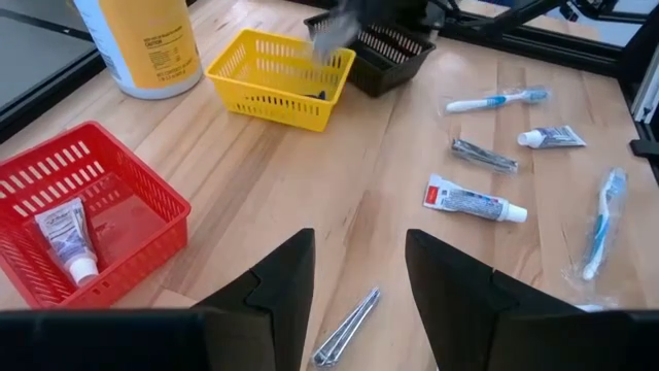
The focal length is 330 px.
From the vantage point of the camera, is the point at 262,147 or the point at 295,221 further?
the point at 262,147

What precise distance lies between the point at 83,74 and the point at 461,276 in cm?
51.9

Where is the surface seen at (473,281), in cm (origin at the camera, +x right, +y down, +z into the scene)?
(2.9, 1.9, 6.8)

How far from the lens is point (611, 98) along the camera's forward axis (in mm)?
503

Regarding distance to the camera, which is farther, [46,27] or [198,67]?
[46,27]

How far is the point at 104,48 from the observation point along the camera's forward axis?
370 mm

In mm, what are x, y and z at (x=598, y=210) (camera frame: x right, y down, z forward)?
(294, 24, 364)

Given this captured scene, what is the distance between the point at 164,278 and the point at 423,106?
368mm

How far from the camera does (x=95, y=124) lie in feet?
0.991

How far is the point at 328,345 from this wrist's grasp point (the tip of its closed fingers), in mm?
174

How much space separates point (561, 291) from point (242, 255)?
29.4 centimetres

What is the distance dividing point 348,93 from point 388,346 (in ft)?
1.051

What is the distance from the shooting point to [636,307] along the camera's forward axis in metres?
0.308

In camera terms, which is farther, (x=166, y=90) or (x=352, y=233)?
(x=166, y=90)

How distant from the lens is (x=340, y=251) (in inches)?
12.23

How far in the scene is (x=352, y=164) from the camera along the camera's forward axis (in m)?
0.378

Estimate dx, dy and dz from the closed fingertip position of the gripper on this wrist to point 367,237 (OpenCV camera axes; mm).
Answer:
(24, 28, 213)

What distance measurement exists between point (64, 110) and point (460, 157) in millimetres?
476

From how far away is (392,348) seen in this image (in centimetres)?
26.3

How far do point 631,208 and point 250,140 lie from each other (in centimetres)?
44.0

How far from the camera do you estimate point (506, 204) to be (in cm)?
33.3

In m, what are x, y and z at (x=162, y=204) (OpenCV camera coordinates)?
(-0.150, 0.014, 0.293)

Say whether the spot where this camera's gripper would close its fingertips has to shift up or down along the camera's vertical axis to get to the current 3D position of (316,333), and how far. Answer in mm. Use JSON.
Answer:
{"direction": "down", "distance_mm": 96}

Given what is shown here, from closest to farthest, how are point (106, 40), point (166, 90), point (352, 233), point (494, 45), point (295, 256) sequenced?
point (295, 256)
point (352, 233)
point (106, 40)
point (166, 90)
point (494, 45)

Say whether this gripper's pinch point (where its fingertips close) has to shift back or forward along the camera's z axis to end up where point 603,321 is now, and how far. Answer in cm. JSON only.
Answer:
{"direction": "back", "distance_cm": 7.2}

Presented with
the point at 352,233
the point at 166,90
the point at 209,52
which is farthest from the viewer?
the point at 209,52

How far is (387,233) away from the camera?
0.326 metres
